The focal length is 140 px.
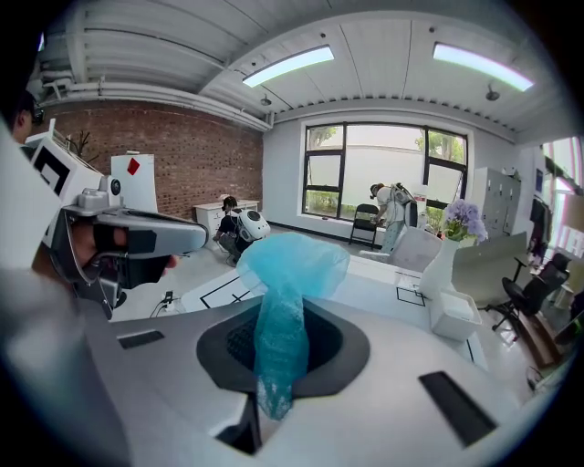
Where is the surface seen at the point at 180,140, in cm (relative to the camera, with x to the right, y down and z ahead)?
(-182.6, -148.3, 173.8)

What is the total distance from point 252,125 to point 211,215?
2278mm

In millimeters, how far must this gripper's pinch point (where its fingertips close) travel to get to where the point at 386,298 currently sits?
422

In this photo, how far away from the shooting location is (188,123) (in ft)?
5.720

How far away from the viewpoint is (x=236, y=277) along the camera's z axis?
1.408 feet

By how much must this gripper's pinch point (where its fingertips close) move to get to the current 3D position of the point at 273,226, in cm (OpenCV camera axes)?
(-40.6, -8.6, 359.9)

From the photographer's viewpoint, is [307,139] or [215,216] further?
[307,139]

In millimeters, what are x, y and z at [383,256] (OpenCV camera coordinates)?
(933, 284, 1188)

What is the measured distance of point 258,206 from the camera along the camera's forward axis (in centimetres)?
374.5

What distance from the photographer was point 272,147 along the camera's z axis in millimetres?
3236

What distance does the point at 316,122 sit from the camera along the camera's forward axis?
2654 millimetres

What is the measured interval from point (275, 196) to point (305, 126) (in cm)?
188.8

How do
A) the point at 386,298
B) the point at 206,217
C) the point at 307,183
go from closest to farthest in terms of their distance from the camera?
1. the point at 386,298
2. the point at 206,217
3. the point at 307,183

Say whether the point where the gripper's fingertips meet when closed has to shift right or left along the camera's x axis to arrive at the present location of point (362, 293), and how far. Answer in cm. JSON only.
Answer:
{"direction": "right", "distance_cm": 23.8}

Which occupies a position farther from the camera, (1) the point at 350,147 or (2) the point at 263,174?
(2) the point at 263,174

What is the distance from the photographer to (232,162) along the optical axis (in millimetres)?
2739

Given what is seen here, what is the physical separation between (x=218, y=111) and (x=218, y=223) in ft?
6.837

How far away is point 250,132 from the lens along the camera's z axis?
2.887 m

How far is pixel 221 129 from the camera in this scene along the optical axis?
2.293 metres

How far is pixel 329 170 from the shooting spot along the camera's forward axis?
2935mm

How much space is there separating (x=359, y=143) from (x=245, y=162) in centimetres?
256.3

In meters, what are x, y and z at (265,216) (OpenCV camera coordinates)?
(-0.668, -0.320, 3.881)

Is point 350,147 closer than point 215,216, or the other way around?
point 215,216

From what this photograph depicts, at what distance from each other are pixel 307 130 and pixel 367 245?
9.673 ft

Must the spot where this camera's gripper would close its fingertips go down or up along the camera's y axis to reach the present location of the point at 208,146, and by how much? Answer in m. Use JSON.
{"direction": "up", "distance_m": 1.609}

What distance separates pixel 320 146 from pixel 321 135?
0.877 feet

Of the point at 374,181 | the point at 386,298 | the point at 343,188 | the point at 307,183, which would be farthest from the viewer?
the point at 307,183
